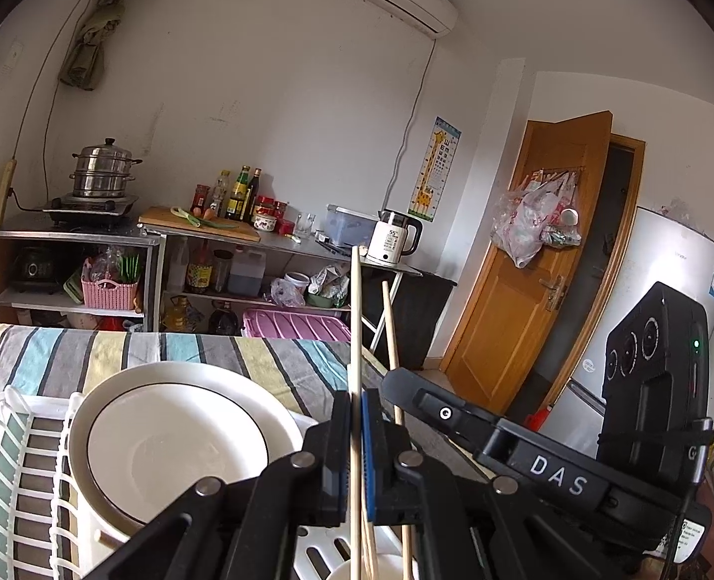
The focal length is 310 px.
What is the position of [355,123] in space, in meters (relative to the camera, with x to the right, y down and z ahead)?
(-0.006, -0.891, 1.460)

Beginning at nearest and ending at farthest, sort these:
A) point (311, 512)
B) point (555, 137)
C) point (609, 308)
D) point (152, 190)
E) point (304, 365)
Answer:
point (311, 512) < point (304, 365) < point (609, 308) < point (152, 190) < point (555, 137)

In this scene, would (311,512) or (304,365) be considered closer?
(311,512)

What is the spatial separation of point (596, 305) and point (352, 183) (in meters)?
1.496

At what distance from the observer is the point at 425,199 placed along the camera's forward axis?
185.0 cm

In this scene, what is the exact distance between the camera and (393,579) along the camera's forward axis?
10.7 cm

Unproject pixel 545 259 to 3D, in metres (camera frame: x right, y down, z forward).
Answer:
(0.973, -0.177, 1.369)

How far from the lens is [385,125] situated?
60.72 inches

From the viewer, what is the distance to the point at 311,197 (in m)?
1.498

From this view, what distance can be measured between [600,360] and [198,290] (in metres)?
1.697

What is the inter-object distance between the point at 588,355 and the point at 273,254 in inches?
58.54

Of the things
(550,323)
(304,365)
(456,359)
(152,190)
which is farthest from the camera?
(456,359)

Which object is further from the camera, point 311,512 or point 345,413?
point 345,413

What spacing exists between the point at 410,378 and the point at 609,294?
119.3 cm

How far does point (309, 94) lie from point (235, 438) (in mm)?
1560

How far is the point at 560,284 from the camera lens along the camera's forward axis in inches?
48.08

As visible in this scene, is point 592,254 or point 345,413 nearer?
point 345,413

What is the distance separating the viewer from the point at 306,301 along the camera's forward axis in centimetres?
155.2

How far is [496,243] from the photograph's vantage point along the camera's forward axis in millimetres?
1721

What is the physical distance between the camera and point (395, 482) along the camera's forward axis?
72mm

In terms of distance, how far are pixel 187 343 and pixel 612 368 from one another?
1.447ft

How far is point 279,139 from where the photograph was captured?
131.6 centimetres

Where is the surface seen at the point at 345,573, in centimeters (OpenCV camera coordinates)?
(-0.6, 14.1, 10.4)
